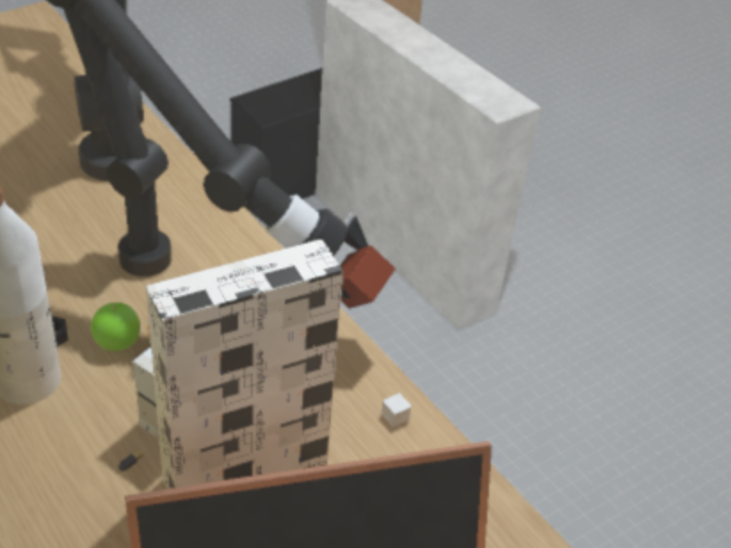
**Question:** Which of the box at pixel (246, 365) and the spot at (57, 31) is the camera farther from?
A) the spot at (57, 31) B) the box at pixel (246, 365)
**Answer:** A)

**Question:** Say the depth of the bottle at pixel (11, 299).
A) 1.18 m B) 2.55 m
**Answer:** A)

**Question:** I need to know which of the spot at (255, 422) and the spot at (413, 148) is farther from the camera.
A) the spot at (413, 148) B) the spot at (255, 422)
**Answer:** A)

